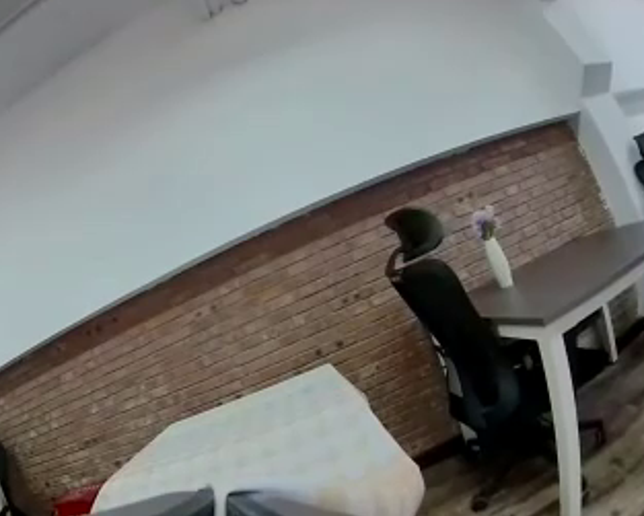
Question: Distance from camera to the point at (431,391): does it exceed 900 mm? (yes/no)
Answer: yes

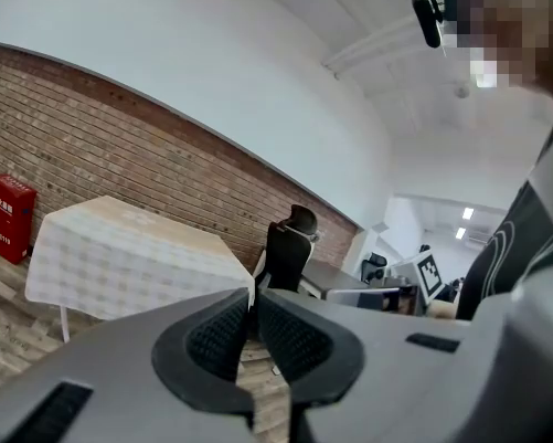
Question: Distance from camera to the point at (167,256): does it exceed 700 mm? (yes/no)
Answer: no

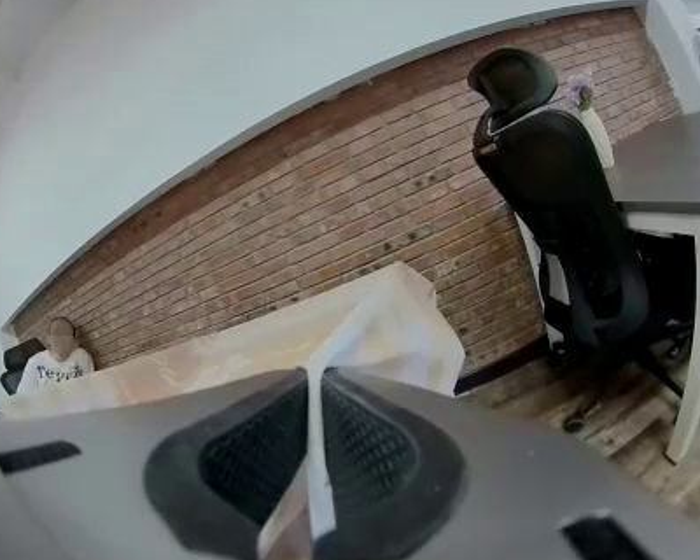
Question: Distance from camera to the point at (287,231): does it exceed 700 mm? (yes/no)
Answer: yes

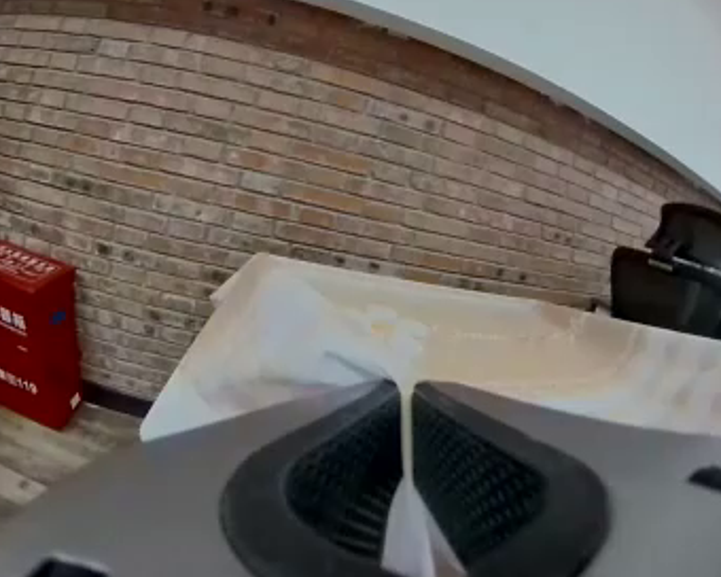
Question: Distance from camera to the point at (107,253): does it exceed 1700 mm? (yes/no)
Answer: no

